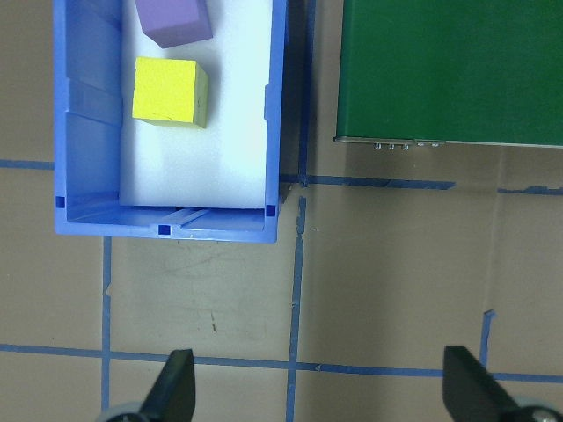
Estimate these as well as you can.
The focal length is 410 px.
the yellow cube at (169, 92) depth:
39.6 cm.
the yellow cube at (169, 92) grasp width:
7.5 cm.
